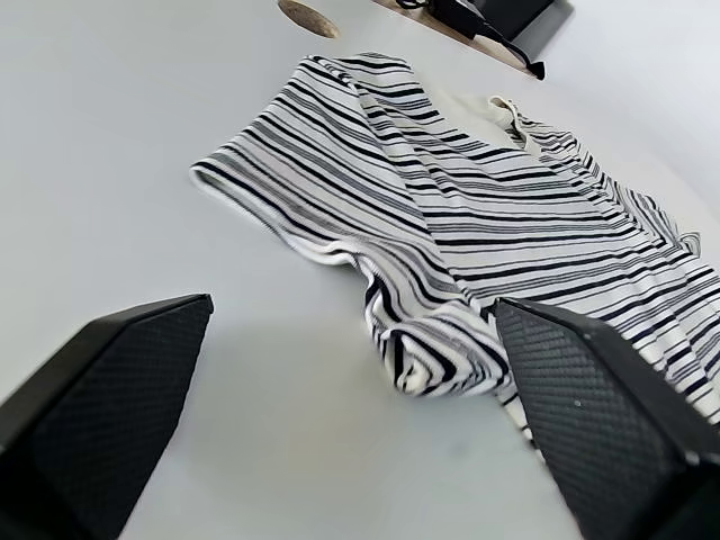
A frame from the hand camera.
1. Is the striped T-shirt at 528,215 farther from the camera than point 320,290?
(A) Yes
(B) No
A
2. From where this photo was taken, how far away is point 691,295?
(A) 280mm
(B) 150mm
A
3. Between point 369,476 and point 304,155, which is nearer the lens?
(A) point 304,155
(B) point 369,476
B
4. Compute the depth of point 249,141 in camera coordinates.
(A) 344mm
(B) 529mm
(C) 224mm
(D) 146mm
D
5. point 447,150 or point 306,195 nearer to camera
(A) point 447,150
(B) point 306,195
B
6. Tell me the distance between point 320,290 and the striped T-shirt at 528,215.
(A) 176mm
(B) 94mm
A
